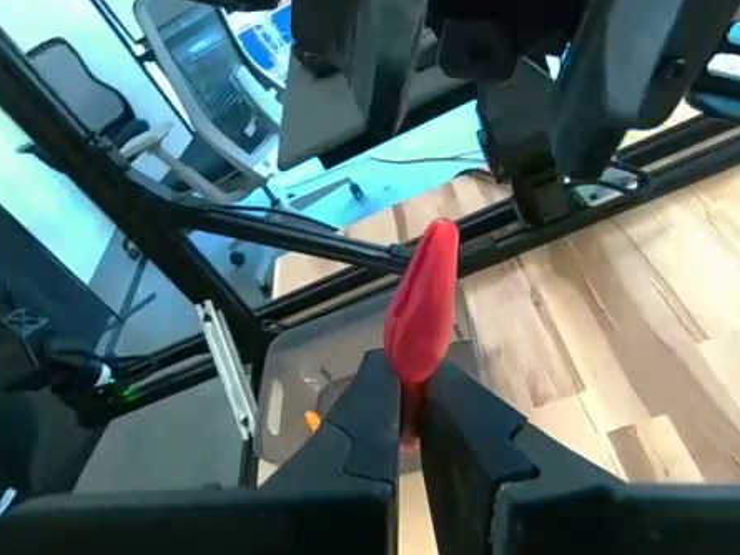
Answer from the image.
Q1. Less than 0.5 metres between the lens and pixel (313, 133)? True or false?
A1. false

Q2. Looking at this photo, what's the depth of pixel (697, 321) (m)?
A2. 0.43 metres

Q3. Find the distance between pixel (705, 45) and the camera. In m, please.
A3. 0.12 metres

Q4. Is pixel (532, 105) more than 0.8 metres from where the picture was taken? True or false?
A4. false

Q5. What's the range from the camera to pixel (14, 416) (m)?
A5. 1.00 metres

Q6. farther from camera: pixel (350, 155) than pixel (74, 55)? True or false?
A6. false

